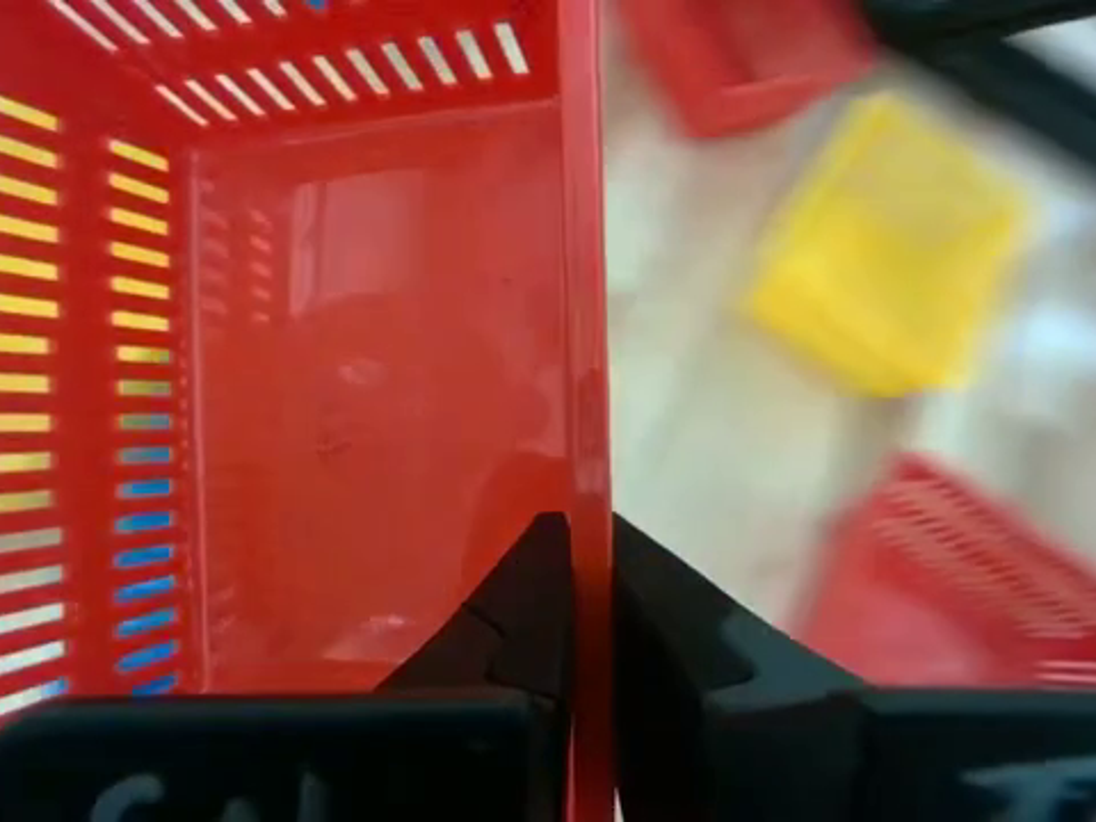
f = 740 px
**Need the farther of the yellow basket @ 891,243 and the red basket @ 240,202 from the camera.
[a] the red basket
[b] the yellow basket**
b

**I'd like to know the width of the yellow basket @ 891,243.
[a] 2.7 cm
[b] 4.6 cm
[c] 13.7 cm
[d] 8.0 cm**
c

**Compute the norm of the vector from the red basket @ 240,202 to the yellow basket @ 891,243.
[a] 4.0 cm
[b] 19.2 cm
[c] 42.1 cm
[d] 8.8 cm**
c

